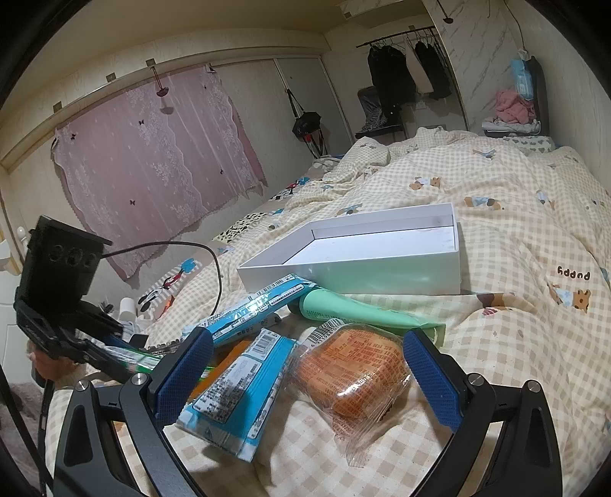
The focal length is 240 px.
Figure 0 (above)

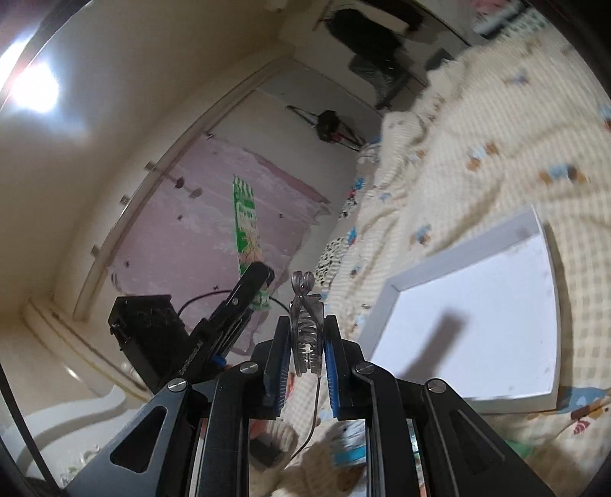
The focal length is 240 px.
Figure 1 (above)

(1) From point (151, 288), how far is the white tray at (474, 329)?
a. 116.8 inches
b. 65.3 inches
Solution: b.
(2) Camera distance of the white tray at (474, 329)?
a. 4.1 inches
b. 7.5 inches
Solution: b.
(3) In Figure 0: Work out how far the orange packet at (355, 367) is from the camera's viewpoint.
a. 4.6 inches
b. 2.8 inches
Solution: a.
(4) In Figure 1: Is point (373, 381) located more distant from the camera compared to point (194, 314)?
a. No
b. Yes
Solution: a.
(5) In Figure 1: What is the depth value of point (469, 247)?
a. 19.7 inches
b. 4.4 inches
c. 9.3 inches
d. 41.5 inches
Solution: c.
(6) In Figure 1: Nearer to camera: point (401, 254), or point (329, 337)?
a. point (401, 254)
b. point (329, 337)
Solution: b.
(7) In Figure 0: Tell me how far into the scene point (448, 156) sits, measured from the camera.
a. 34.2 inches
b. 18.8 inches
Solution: b.
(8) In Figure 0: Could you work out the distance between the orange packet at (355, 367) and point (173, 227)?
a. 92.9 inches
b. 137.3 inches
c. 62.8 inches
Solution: c.
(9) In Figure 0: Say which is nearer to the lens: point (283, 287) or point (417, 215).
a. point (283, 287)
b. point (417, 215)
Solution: a.
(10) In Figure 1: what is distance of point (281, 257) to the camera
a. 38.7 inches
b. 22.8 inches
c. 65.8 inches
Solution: c.
